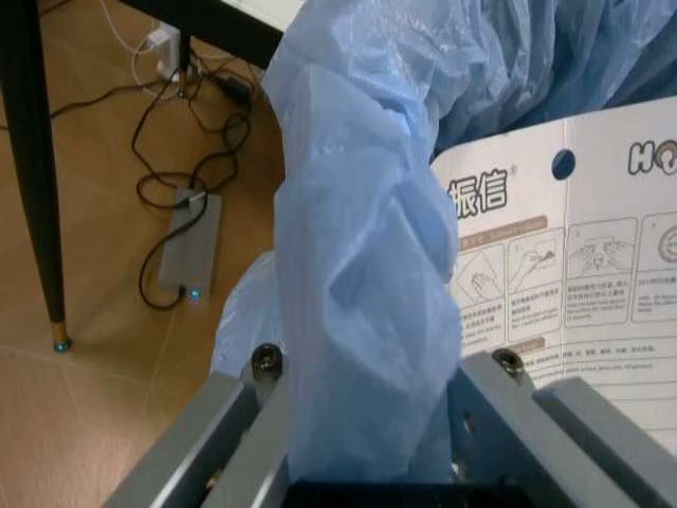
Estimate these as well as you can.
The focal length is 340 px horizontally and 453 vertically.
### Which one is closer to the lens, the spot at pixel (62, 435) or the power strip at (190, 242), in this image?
The spot at pixel (62, 435).

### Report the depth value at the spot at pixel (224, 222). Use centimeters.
109.8 centimeters.

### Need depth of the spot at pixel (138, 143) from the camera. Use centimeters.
111.1 centimeters.

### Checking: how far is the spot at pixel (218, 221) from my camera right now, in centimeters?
107.2 centimeters.

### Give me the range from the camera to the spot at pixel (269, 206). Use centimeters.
117.8 centimeters.

